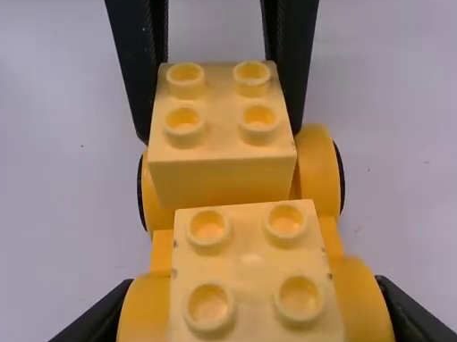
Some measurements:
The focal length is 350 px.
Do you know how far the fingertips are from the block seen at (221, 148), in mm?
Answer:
43 millimeters
